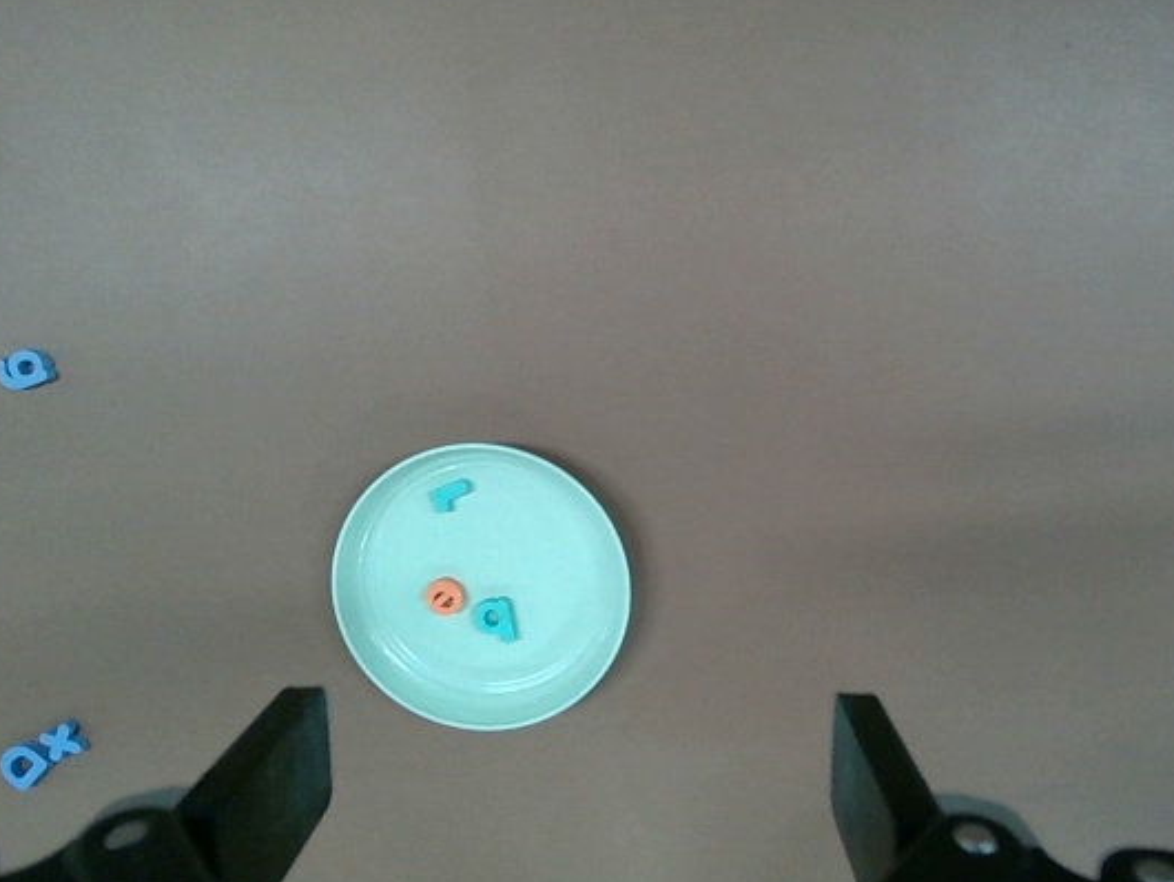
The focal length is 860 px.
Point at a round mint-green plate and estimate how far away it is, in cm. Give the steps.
Position in the image: (523, 539)
Edges: (333, 586), (630, 586)
Size in pixels = 630 - 333 = 297 px
True size ≈ 19.8 cm
Distance from the camera = focal length · true size / size in pixels = 860 · 19.8 / 297 = 57.3 cm
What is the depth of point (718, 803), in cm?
61.1
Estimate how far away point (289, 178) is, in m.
0.552
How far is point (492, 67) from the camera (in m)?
0.538
